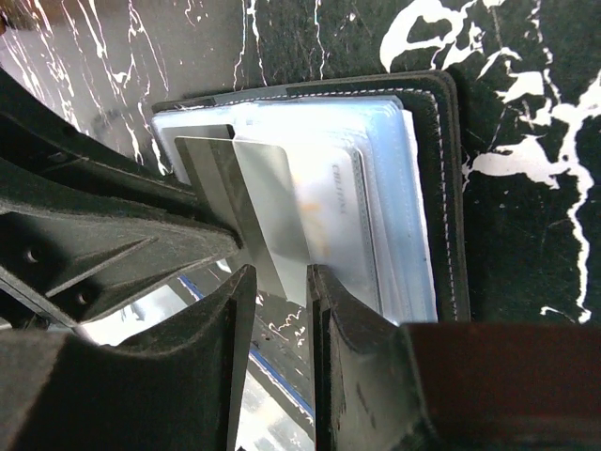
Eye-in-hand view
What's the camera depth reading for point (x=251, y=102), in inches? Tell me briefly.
From the viewpoint of this photo, point (x=251, y=102) is 5.1 inches away.

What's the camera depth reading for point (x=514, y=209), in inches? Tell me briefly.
From the viewpoint of this photo, point (x=514, y=209) is 3.6 inches away.

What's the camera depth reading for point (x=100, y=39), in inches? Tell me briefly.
From the viewpoint of this photo, point (x=100, y=39) is 8.5 inches away.

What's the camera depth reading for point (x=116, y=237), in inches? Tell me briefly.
From the viewpoint of this photo, point (x=116, y=237) is 5.9 inches away.

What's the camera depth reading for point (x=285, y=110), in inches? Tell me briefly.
From the viewpoint of this photo, point (x=285, y=110) is 4.6 inches away.

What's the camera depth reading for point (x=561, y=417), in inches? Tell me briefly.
From the viewpoint of this photo, point (x=561, y=417) is 1.1 inches away.

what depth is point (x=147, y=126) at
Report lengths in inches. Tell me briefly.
In this image, the depth of point (x=147, y=126) is roughly 9.0 inches.

